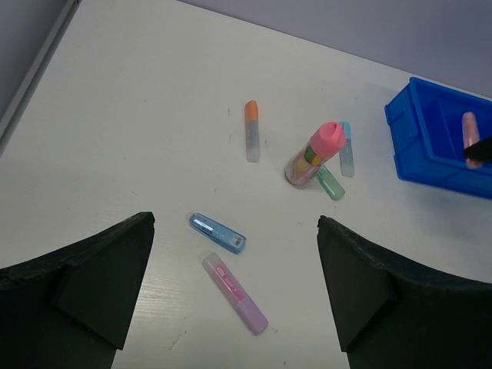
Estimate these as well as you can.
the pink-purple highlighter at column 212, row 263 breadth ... 1 in.
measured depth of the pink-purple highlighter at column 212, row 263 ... 16 in.
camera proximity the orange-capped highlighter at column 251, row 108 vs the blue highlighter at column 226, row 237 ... The blue highlighter.
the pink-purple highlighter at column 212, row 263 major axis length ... 5 in.
